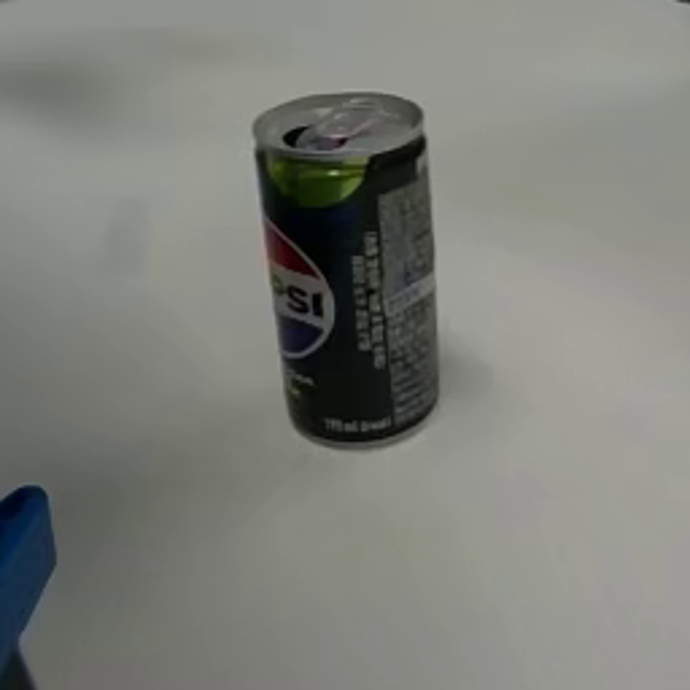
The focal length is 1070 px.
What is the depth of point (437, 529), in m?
0.305
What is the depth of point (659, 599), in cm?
27.8
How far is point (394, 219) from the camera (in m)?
0.312
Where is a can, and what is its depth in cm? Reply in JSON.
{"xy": [343, 203], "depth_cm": 30.3}
